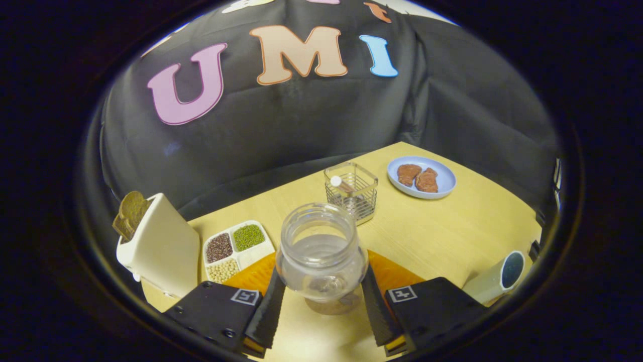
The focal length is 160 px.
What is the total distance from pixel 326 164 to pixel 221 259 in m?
0.509

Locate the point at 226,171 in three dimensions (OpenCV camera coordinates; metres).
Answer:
(-0.316, -0.059, 0.452)

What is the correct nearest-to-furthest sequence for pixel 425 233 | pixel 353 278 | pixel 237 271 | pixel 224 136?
pixel 353 278
pixel 237 271
pixel 425 233
pixel 224 136

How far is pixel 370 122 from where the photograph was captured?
62.7 centimetres

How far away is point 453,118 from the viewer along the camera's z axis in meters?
0.662

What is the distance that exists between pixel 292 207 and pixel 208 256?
0.759 feet

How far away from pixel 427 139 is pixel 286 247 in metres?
1.130

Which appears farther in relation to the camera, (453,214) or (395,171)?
(395,171)

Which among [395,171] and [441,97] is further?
[441,97]

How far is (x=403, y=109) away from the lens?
67.7 centimetres

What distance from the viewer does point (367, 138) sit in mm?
660

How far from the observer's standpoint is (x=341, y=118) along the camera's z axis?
0.558 meters

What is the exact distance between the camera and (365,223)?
30.6 cm

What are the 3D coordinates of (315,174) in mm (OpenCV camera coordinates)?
(-31, -45, 488)

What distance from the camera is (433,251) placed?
0.741 ft

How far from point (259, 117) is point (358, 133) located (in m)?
0.389

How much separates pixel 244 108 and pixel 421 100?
36.80 inches

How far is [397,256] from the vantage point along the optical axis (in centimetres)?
23.4

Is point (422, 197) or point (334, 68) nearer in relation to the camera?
point (422, 197)

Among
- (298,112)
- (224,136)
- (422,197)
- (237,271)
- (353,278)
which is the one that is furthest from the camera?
(298,112)

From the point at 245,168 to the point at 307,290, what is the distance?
486 mm

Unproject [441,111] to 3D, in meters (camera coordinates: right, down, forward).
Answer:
(0.707, -0.530, 0.715)

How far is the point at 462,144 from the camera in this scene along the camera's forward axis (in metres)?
0.674
